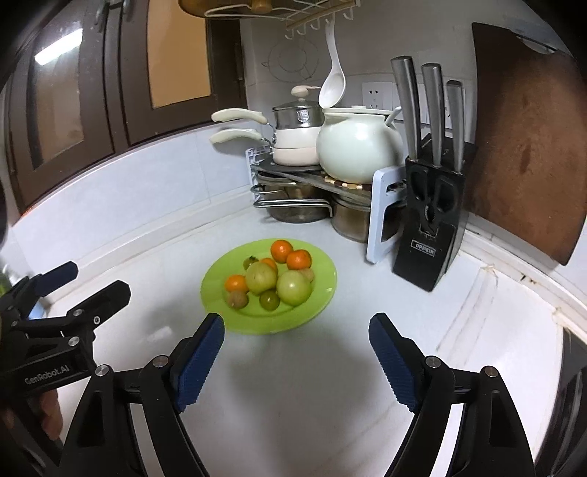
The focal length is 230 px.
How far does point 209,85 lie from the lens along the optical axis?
473 mm

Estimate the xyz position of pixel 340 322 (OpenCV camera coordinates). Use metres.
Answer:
(0.059, 0.096, 0.295)

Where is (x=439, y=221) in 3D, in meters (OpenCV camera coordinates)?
(0.191, -0.040, 0.259)

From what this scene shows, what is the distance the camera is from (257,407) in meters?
0.203

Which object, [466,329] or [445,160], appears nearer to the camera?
[445,160]

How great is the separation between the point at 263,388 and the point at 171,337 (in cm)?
16.3

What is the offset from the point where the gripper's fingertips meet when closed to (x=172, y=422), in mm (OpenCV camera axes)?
(-38, 15, -84)

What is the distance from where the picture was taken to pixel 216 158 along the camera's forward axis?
1.728 ft

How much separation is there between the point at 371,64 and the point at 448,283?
19.46 inches

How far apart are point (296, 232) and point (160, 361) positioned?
43.9 cm

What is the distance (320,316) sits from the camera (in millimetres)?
306

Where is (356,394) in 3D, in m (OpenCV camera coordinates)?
(0.065, 0.157, 0.208)

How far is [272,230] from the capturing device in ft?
1.691

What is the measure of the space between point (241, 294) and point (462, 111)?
35.9 centimetres

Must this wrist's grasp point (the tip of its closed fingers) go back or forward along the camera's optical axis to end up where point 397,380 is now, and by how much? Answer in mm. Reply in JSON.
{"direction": "back", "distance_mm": 55}

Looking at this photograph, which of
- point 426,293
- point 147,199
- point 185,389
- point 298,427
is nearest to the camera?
point 185,389

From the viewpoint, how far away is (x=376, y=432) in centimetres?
16.7

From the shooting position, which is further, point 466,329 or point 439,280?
point 439,280

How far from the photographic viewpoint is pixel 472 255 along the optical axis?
374mm

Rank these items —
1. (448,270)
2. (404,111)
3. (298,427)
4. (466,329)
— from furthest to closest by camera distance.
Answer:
(448,270) → (466,329) → (404,111) → (298,427)

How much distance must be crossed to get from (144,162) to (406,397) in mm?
592

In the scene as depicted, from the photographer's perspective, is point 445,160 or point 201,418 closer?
point 201,418

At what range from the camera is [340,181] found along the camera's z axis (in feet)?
1.223

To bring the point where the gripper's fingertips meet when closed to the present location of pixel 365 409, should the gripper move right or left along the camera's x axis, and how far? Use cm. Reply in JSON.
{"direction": "right", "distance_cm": 7.3}

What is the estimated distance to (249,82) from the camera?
502 millimetres

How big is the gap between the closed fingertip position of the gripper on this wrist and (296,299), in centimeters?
17.5

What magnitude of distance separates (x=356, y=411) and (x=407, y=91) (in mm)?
349
